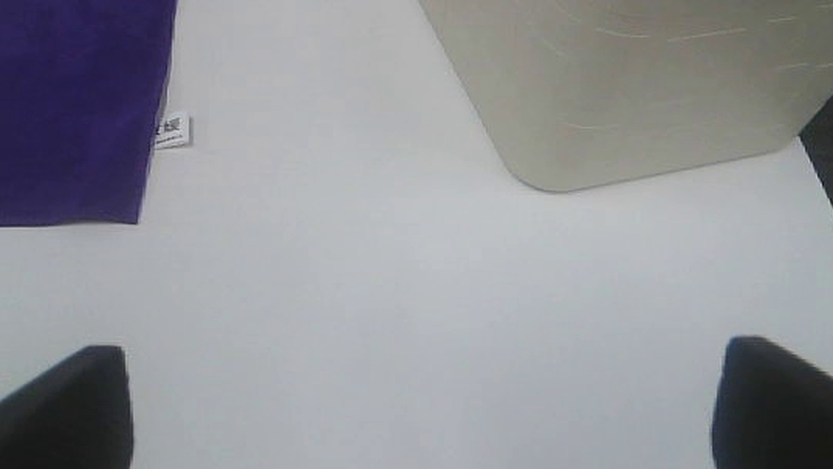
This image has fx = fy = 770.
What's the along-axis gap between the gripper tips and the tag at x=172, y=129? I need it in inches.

roughly 13.5in

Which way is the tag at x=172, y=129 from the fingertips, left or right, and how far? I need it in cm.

left 13.8cm

